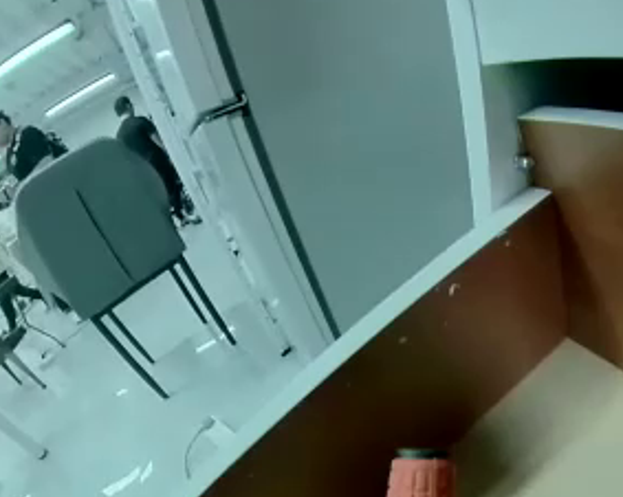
Q1. What's the depth of the surface at 168,256 in this frame? A rough figure will do.
A1. about 111 cm

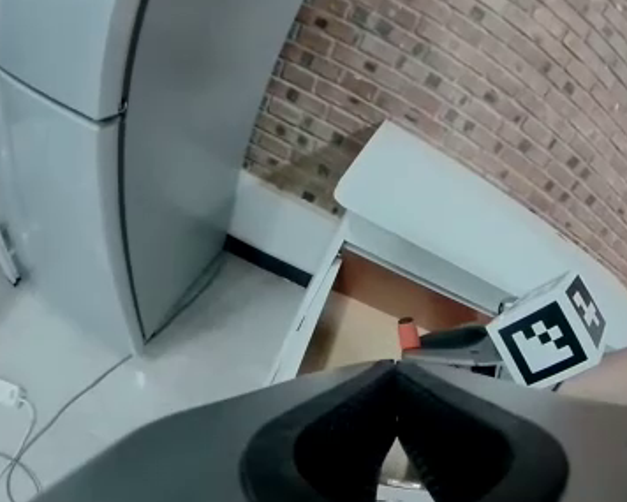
Q2. What's the depth of the surface at 235,307 in this frame? A rough figure will do.
A2. about 101 cm

